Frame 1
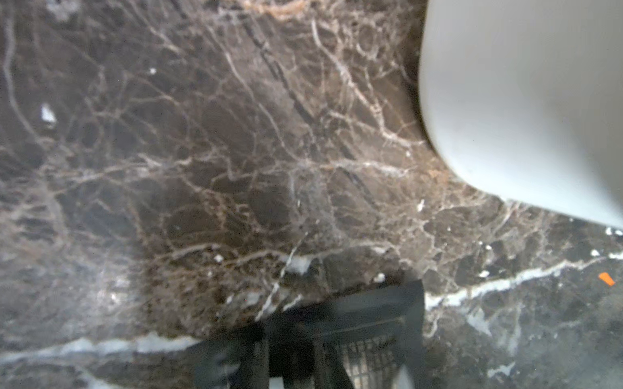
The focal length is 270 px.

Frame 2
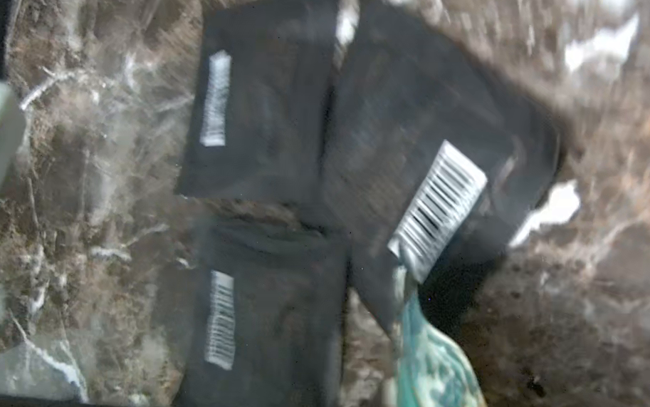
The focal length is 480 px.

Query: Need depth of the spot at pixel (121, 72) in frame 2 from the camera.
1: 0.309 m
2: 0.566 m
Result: 1
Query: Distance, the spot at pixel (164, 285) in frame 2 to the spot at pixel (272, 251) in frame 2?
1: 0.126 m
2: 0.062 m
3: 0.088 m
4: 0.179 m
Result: 3
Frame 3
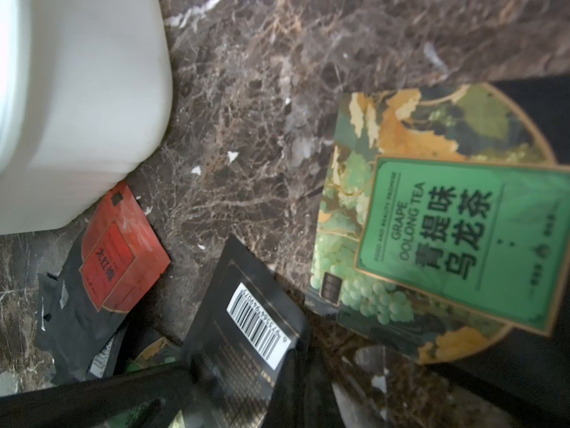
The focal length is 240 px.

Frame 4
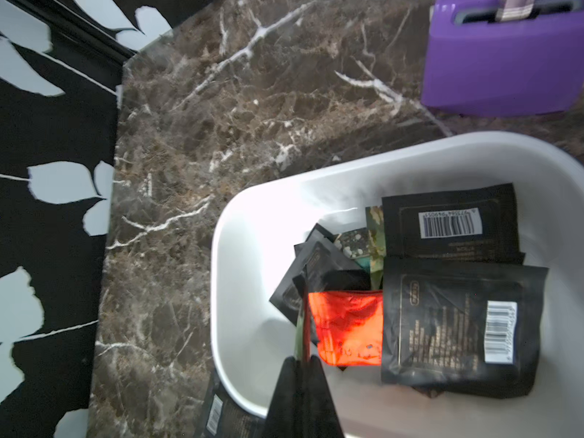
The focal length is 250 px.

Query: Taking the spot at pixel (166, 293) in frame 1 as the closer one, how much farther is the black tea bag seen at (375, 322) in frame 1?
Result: 0.027 m
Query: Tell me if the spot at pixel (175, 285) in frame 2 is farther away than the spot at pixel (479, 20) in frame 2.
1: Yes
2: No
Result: 1
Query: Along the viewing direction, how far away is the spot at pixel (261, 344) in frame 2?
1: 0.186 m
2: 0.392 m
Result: 1
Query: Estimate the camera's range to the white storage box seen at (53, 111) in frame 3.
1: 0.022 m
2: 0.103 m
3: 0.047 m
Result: 2
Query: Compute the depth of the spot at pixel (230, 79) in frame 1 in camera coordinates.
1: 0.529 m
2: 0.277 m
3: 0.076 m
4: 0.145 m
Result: 3
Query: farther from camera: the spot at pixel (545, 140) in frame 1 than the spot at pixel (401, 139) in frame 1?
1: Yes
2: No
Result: 2
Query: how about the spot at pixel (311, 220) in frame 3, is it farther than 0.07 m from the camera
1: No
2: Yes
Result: 2
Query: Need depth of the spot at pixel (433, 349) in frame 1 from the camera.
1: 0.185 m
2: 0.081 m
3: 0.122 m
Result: 3
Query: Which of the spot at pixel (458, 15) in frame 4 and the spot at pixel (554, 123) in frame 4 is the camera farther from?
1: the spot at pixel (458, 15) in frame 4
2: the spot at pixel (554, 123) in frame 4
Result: 2
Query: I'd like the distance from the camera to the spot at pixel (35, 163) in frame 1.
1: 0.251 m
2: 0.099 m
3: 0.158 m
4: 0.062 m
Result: 4
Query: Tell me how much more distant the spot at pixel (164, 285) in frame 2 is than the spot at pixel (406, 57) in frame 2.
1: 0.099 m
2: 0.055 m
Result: 1
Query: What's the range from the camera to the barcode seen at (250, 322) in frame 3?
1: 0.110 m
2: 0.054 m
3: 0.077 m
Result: 1
